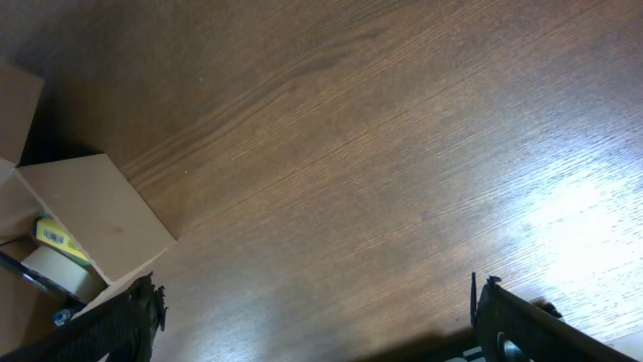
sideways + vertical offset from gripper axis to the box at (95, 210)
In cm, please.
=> left by 22.5 cm, then down by 9.2 cm
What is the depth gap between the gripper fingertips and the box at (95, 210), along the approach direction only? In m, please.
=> roughly 0.209 m
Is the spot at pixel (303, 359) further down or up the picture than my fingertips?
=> down
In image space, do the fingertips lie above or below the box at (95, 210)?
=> below
